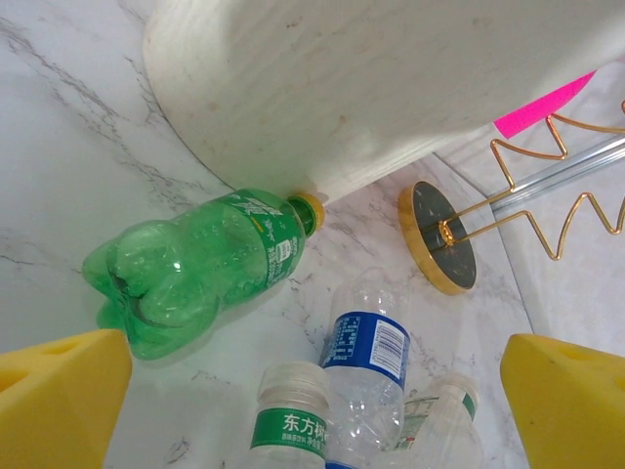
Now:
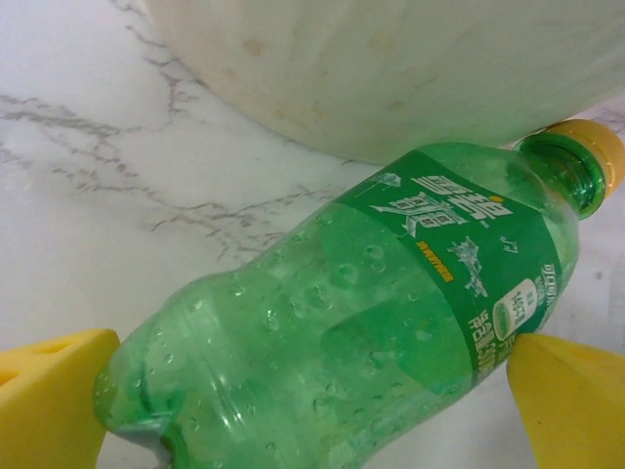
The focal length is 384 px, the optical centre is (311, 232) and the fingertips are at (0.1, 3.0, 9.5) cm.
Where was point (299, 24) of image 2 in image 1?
[237, 104]
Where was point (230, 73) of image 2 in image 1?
[191, 116]
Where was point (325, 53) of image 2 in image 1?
[241, 118]
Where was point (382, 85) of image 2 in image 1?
[257, 138]
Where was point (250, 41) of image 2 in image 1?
[212, 103]
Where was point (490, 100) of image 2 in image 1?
[292, 158]
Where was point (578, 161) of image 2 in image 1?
[306, 209]
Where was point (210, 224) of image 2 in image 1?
[150, 176]
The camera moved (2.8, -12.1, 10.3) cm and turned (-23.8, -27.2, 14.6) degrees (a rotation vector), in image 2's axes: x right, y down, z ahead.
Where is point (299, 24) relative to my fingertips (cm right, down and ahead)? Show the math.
Same point in image 1: (237, 104)
Lens distortion: small
Corrected for the turn = (237, 104) rotated by (23.8, 27.2, -14.6) degrees = (365, -111)
Disparity in y = -111 - 24 = -135 px
Pixels from centre = -111 - 232 = -343 px
Depth = (focal length * move down - pixels from centre * move ahead) / disparity = (384 * (-12.1) - (-343) * 10.3) / (-135) = (-4646.4 - (-3532.9)) / (-135) = -1113.5 / (-135) = 8.2 cm
Right of the camera = (x - centre x) * depth / focal length = (299 - 311) * 8.2 / 384 = -0.3 cm
Down from the camera = (y - centre y) * depth / focal length = (24 - 232) * 8.2 / 384 = -4.4 cm
From the fingertips = (right, down, depth) - fingertips = (-0.3, -4.4, 8.2) - (0.1, 3.0, 9.5) = (-0.4, -7.4, -1.3) cm
Between the fingers? no
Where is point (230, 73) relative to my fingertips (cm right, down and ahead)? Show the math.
Same point in image 1: (191, 116)
Lens distortion: small
Corrected for the turn = (191, 116) rotated by (23.8, 27.2, -14.6) degrees = (320, -64)
Disparity in y = -64 - 73 = -137 px
Pixels from centre = -64 - 232 = -296 px
Depth = (focal length * move down - pixels from centre * move ahead) / disparity = (384 * (-12.1) - (-296) * 10.3) / (-137) = (-4646.4 - (-3048.8)) / (-137) = -1597.6 / (-137) = 11.7 cm
Right of the camera = (x - centre x) * depth / focal length = (230 - 311) * 11.7 / 384 = -2.5 cm
Down from the camera = (y - centre y) * depth / focal length = (73 - 232) * 11.7 / 384 = -4.8 cm
From the fingertips = (right, down, depth) - fingertips = (-2.5, -4.8, 11.7) - (0.1, 3.0, 9.5) = (-2.6, -7.8, 2.2) cm
Between the fingers? no
